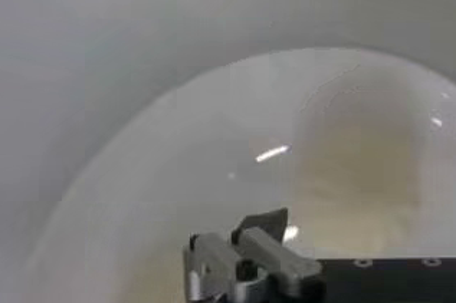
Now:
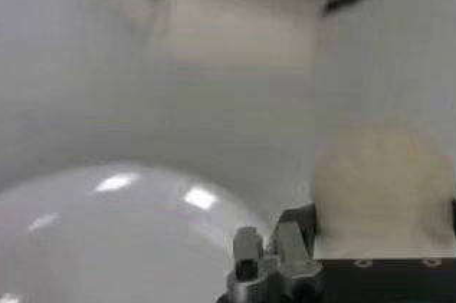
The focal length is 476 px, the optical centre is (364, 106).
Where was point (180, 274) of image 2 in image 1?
[398, 220]
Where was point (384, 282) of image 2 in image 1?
on the gripper
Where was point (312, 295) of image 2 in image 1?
on the gripper
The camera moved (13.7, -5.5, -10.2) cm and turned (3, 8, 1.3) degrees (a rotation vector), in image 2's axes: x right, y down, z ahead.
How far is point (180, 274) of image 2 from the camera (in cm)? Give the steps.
Same point in image 1: (398, 220)
Lens distortion: small
With the camera's turn undone = (398, 220) rotated by (-3, -8, -1.3) degrees = (334, 247)
Shift in x = 334 - 180 = 154 px
Pixels from centre = 334 - 364 = -30 px
Depth = (focal length * move right - pixels from centre * move ahead) / shift = (476 * 13.7 - (-30) * (-10.2)) / 154 = (6521.2 - 306) / 154 = 6215.2 / 154 = 40.4 cm
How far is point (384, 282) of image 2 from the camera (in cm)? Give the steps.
Same point in image 1: it moves with the camera, so can't triangulate
Depth by eye: about 15.5 cm
